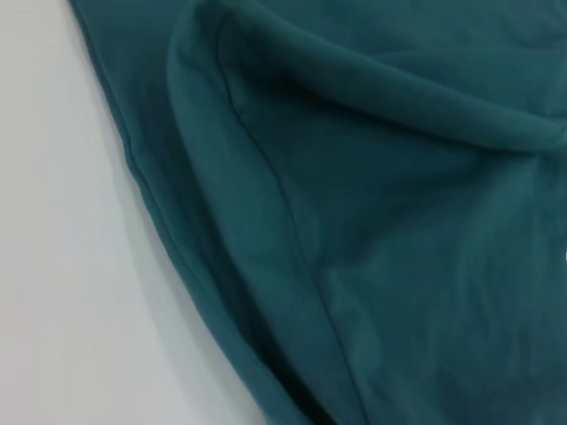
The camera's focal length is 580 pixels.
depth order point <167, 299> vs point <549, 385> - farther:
point <549, 385>
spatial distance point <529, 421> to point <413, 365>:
5.2 cm
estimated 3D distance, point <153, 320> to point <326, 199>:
9.1 cm
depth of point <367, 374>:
22.0 cm
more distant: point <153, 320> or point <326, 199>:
point <326, 199>
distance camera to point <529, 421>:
23.4 cm
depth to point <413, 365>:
22.9 cm
